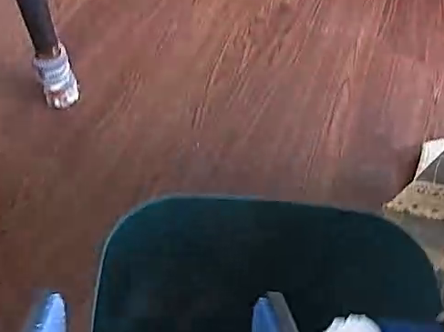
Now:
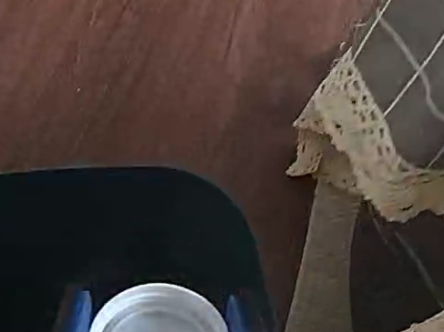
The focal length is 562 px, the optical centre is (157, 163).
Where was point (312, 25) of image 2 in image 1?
[397, 122]
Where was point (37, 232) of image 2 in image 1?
[231, 255]
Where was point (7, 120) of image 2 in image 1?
[129, 158]
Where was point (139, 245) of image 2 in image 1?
[303, 279]
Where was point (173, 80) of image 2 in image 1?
[280, 151]
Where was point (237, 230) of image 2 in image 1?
[415, 269]
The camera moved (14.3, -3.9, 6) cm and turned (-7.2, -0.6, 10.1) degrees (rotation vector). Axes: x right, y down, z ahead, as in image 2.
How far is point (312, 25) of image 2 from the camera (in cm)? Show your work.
In image 1: (397, 122)
Lens distortion: too large to triangulate
Estimated depth ≈ 73.0 cm
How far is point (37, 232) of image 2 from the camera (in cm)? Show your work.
In image 1: (231, 255)
Lens distortion: small
Without the rotation = (231, 255) rotated by (7.2, 0.6, -10.1) degrees = (245, 169)
Shift in x = 245 - 37 = 208 px
Pixels from centre = 245 - 157 = 88 px
Depth = (focal length × move right - pixels from centre × move ahead) / shift = (562 × 14.3 - 88 × 6) / 208 = (8036.6 - 528) / 208 = 7508.6 / 208 = 36.1 cm
